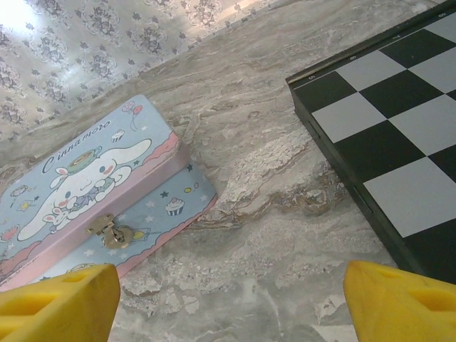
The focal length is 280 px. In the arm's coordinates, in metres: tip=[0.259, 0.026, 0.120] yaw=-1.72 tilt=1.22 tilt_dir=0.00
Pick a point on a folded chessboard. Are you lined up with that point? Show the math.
Folded chessboard: at (391, 128)
Spot straight below the gripper: (303, 341)
Error right in the picture: about 0.091 m
Error up in the picture: about 0.109 m
Picture right, in the arm's axes = (cos(yaw), sin(yaw)) = (cos(-1.72), sin(-1.72)) = (-0.149, -0.989)
Picture up, in the arm's axes = (-sin(yaw), cos(yaw)) = (0.989, -0.149)
Move = error right * picture right + error up * picture up = 0.091 * (-0.149, -0.989) + 0.109 * (0.989, -0.149) = (0.094, -0.106) m
New position = tip + move = (0.259, 0.026) + (0.094, -0.106) = (0.353, -0.080) m
Length of the move = sqrt(0.094^2 + (-0.106)^2) = 0.142 m
Lined up (within 0.02 m)? 0.142 >= 0.02, so no
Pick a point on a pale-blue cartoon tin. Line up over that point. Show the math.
Pale-blue cartoon tin: at (92, 184)
Spot straight below the gripper: (303, 341)
Error right in the picture: about -0.132 m
Error up in the picture: about 0.109 m
Picture right, in the arm's axes = (cos(yaw), sin(yaw)) = (cos(-1.72), sin(-1.72)) = (-0.149, -0.989)
Picture up, in the arm's axes = (-sin(yaw), cos(yaw)) = (0.989, -0.149)
Move = error right * picture right + error up * picture up = -0.132 * (-0.149, -0.989) + 0.109 * (0.989, -0.149) = (0.127, 0.114) m
New position = tip + move = (0.259, 0.026) + (0.127, 0.114) = (0.386, 0.140) m
Length of the move = sqrt(0.127^2 + 0.114^2) = 0.171 m
Lined up before moving (within 0.02 m)? 0.171 >= 0.02, so no
